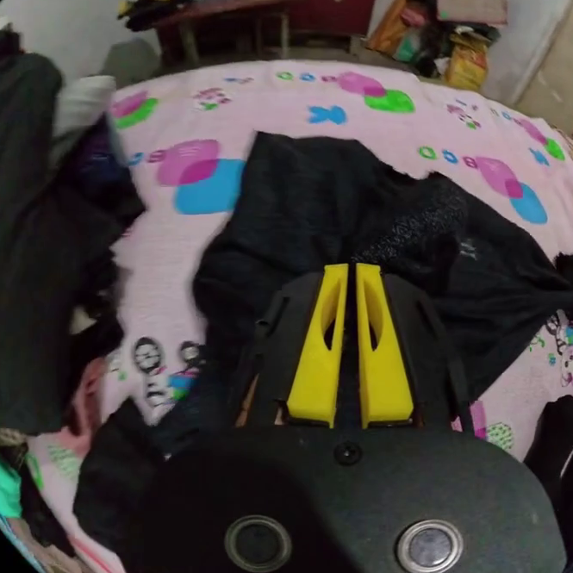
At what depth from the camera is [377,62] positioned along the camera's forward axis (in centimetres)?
208.9

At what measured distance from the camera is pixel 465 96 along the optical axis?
0.55 meters

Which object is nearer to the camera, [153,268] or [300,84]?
[153,268]

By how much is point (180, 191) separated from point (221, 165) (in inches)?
3.87

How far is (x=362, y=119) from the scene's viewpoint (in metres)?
0.49

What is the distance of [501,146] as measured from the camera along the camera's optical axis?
46.6cm

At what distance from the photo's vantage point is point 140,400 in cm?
34.3

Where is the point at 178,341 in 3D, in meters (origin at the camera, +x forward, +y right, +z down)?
(0.364, -0.170, 0.085)

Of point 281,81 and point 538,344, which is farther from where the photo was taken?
point 281,81

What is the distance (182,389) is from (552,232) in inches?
35.32

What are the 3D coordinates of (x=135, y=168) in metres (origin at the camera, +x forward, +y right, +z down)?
(0.497, -0.377, -0.268)

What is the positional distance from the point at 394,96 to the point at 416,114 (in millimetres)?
100

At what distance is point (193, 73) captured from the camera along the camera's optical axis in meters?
0.63

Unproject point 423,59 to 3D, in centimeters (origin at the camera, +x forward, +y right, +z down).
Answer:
(183.5, 152.2, -284.6)

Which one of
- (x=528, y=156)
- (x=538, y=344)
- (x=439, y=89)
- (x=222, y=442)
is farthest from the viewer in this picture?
(x=439, y=89)

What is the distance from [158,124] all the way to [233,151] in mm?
296

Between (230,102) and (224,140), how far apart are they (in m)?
0.17

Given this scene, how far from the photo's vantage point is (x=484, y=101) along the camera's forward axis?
0.54 meters

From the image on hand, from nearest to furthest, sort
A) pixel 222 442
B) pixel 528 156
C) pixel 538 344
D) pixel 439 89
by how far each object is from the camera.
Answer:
pixel 222 442
pixel 538 344
pixel 528 156
pixel 439 89

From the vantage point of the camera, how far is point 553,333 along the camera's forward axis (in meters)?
0.30

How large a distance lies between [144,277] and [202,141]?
1.088 ft

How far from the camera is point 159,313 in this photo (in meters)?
0.38
